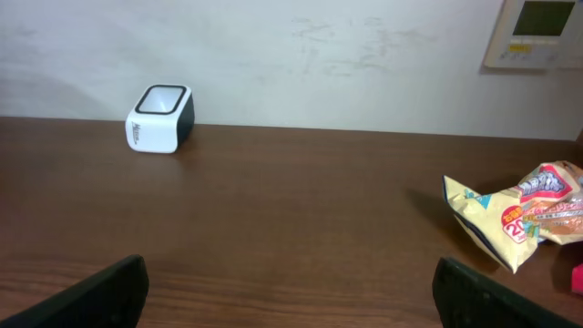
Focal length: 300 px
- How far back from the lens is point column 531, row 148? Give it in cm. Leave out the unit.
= 56.2
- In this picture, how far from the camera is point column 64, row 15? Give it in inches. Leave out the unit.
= 21.9
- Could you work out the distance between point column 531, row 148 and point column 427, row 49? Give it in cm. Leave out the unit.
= 27.9
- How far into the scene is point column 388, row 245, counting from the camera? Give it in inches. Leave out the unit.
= 13.2
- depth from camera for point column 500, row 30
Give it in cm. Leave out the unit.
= 50.5
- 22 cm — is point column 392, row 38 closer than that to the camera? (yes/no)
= no
